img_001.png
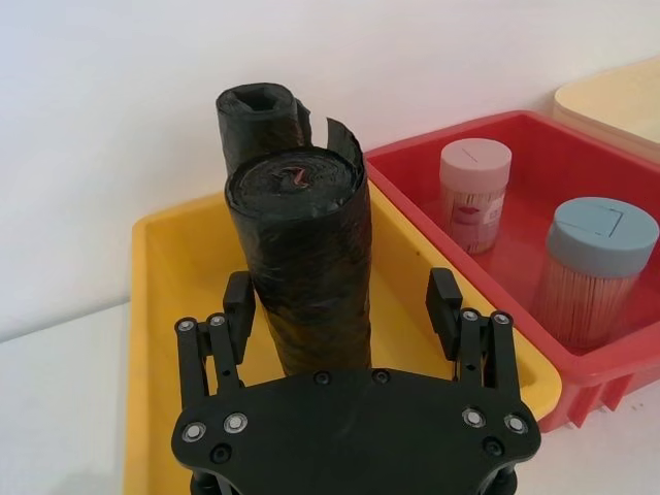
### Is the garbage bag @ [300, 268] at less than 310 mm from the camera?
yes

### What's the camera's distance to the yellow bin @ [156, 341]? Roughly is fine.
235 mm

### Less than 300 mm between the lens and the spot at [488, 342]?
yes

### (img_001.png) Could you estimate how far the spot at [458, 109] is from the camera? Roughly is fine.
366 mm

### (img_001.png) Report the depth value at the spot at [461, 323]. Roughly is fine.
149 mm

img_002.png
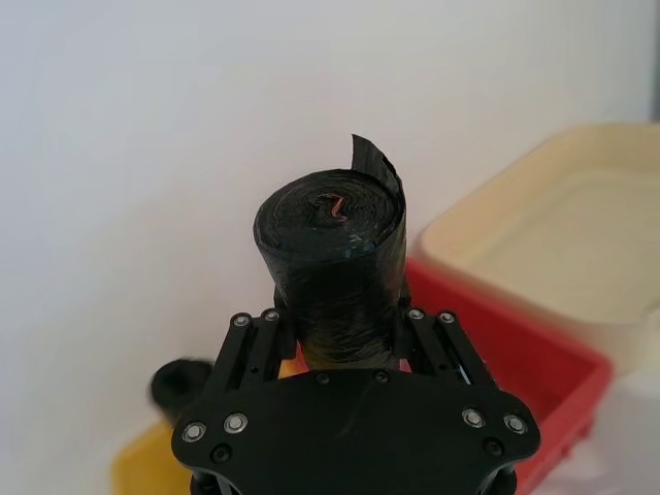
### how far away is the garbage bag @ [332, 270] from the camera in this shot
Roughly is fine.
128 mm

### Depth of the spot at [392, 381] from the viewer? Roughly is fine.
116 mm

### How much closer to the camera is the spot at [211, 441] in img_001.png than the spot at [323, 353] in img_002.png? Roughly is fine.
61 mm

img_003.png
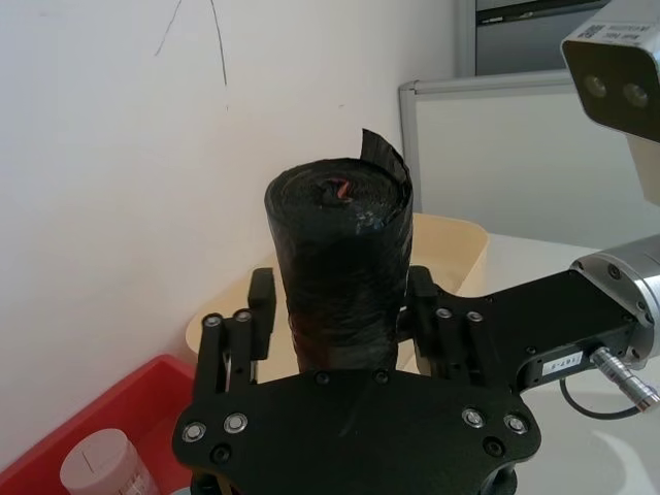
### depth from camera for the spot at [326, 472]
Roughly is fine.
92 mm

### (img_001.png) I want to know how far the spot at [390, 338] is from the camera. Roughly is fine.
284 mm

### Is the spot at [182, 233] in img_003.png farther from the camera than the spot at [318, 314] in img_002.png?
yes

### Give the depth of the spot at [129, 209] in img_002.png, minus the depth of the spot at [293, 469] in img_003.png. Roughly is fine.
218 mm

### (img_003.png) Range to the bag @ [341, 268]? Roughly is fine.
130 mm

